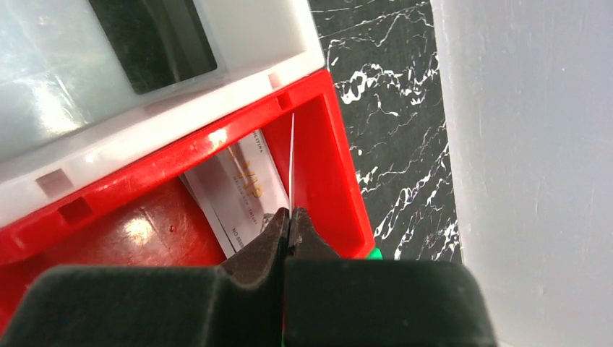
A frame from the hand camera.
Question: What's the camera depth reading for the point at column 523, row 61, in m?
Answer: 0.369 m

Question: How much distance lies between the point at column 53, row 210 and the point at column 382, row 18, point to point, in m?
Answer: 0.319 m

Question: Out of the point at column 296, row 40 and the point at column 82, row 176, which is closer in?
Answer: the point at column 82, row 176

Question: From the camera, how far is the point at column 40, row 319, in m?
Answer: 0.030 m

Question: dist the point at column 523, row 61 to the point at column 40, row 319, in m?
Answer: 0.467 m

